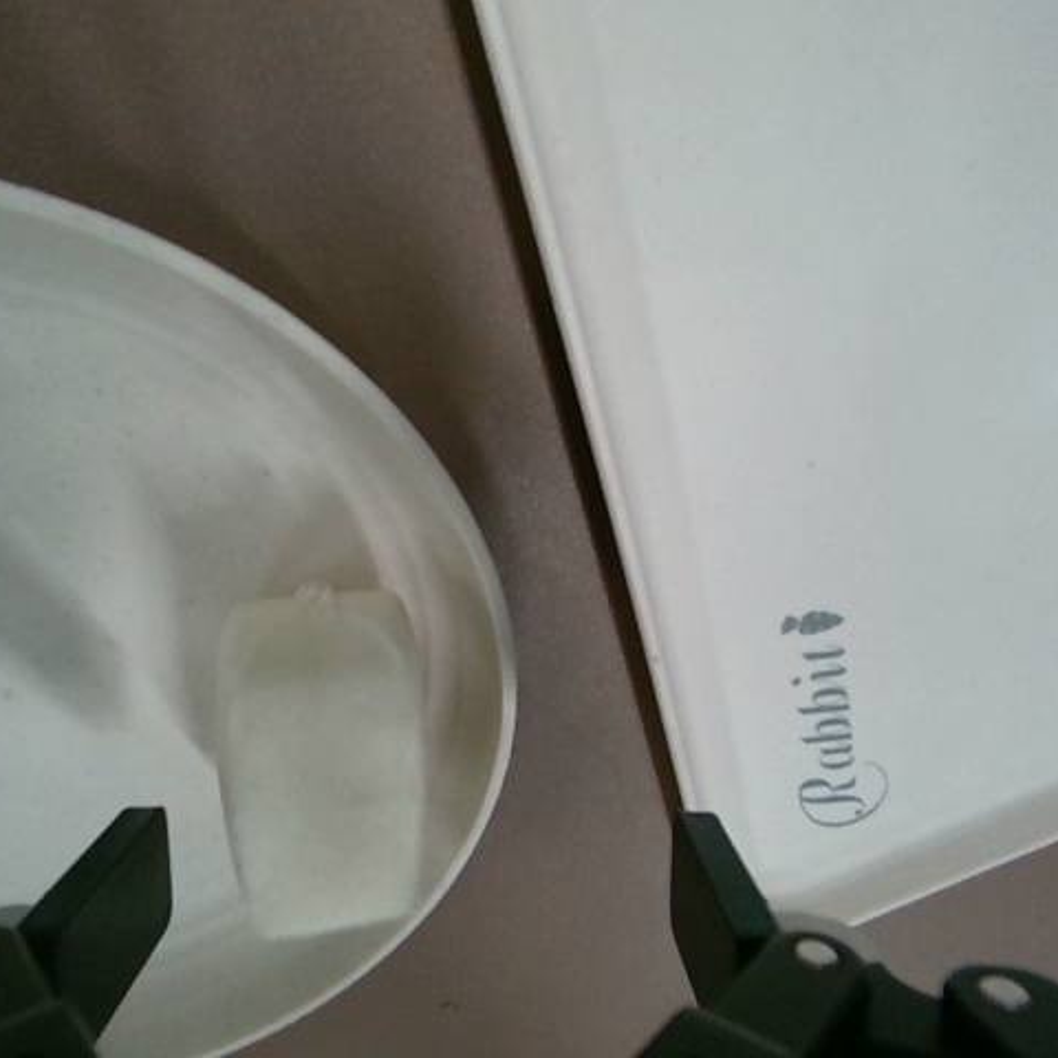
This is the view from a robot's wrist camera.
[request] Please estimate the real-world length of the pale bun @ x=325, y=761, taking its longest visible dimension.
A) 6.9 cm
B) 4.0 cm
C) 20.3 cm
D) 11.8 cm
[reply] A
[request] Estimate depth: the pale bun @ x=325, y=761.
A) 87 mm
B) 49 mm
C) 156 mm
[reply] C
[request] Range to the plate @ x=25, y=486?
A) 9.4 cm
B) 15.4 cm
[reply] B
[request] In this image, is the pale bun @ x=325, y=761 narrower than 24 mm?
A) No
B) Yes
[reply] A
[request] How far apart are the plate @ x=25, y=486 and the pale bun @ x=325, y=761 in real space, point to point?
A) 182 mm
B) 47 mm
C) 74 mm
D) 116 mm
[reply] C
